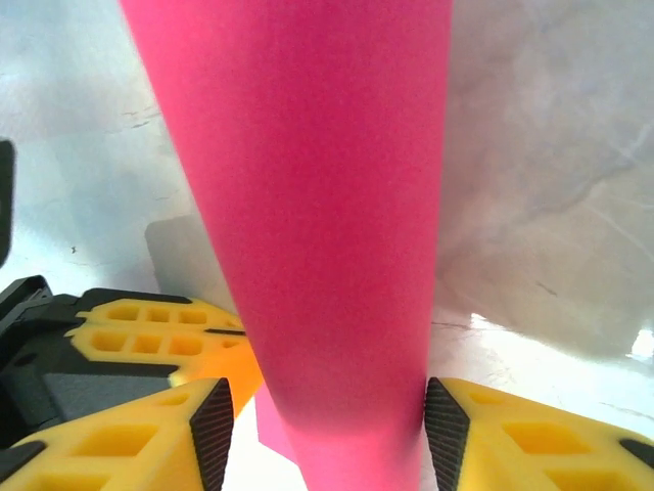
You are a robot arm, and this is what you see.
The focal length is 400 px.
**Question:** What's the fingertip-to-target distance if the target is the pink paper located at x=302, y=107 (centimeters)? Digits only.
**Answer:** 7

